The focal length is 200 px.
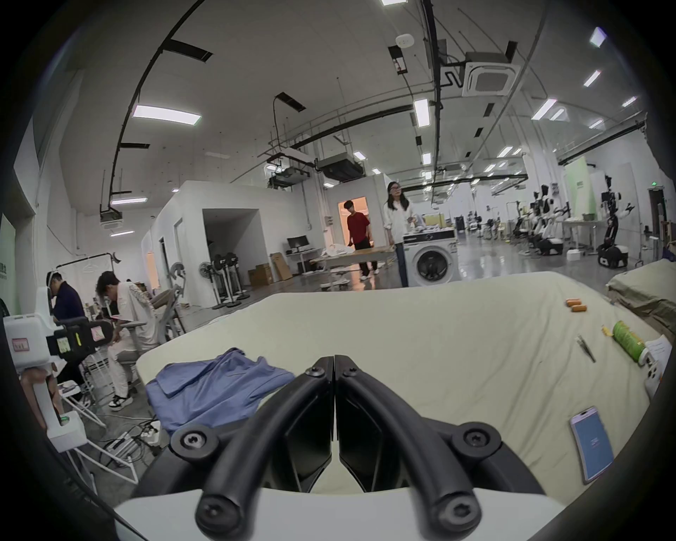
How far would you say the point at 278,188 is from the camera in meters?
6.885

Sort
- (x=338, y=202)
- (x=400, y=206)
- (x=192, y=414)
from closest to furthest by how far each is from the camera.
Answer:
(x=192, y=414), (x=400, y=206), (x=338, y=202)

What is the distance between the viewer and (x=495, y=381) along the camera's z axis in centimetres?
29.9

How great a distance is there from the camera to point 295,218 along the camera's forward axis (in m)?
7.069

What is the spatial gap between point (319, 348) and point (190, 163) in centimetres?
927.0

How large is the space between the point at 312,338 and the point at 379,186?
707.2 centimetres

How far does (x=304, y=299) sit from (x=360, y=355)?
31.23 inches

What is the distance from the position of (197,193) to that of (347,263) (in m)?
4.252

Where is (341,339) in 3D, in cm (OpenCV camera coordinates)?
(1.2, 24.1, 67.7)

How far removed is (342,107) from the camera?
16.395ft

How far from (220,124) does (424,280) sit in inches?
281.25

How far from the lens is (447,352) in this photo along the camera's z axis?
0.466m

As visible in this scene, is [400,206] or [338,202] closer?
[400,206]

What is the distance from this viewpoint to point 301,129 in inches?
237.26

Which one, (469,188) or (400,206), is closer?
(400,206)

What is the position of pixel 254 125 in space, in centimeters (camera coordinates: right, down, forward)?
(-284.1, -489.6, 519.9)

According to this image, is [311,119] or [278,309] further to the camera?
[311,119]

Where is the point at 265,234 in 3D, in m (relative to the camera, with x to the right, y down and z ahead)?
(-2.231, -1.116, 5.857)

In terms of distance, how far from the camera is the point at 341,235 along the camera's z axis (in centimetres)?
771.1

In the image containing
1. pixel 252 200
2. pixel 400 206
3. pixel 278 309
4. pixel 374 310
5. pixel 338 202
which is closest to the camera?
pixel 374 310

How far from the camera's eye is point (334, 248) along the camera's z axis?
255.4cm

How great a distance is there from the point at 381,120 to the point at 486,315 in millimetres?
8211

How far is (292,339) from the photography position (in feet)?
2.417
